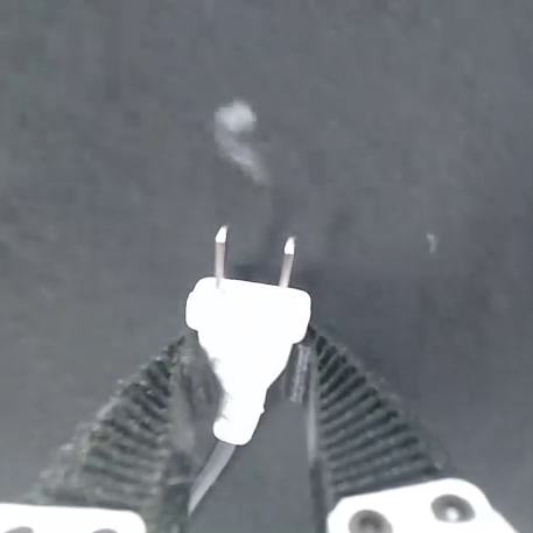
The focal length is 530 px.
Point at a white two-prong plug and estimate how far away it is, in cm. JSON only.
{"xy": [249, 316], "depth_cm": 10.5}
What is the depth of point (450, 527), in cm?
7.3
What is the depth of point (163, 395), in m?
0.098
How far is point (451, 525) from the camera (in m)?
0.073
